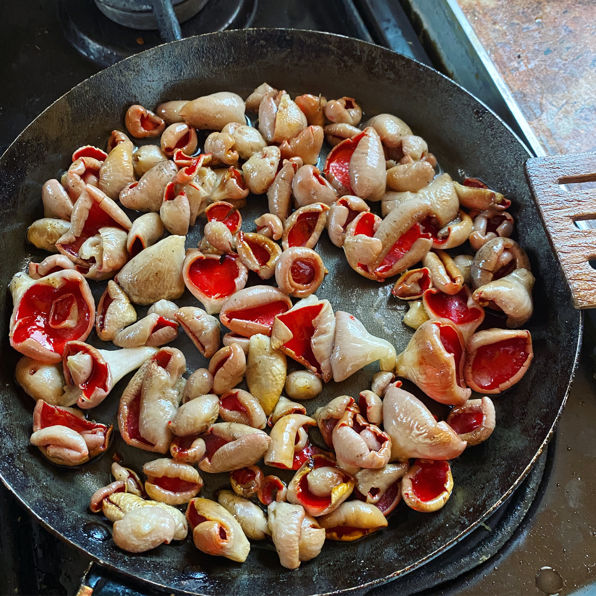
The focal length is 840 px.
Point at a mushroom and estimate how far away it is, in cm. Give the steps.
Location: (152, 401)
Edges: (138, 448), (170, 347)
Apparent size = √((170 − 138)² + (448 − 347)²) = 106 px
Physical size ≈ 4.8 cm
Depth = focal length × physical size ÷ apparent size = 840 × 4.8 ÷ 106 = 38.0 cm
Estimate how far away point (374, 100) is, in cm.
47.6
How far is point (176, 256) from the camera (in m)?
0.406
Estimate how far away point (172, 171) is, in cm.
42.6
